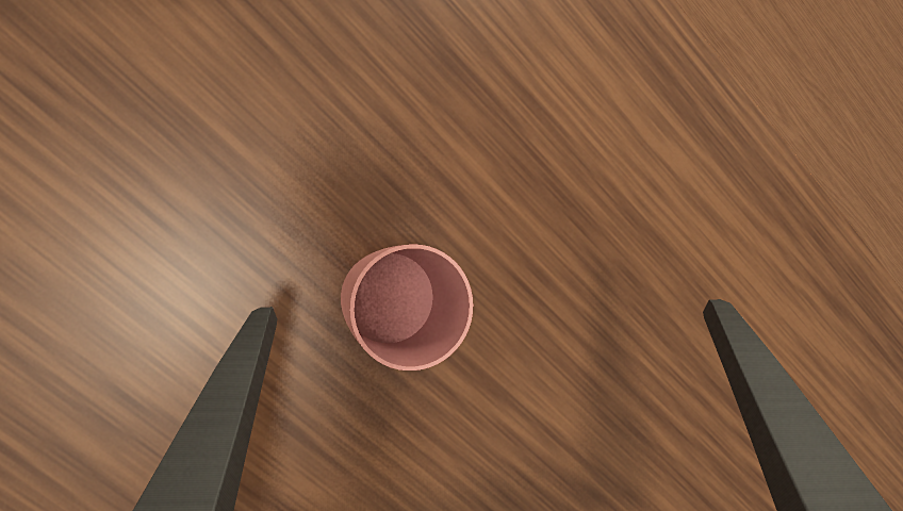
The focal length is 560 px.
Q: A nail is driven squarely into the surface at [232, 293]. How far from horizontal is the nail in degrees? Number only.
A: 90
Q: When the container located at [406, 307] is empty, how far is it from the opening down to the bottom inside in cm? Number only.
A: 3.5
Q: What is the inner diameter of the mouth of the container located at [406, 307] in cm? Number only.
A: 3.4
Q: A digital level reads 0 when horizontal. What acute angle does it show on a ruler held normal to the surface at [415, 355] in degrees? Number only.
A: 2
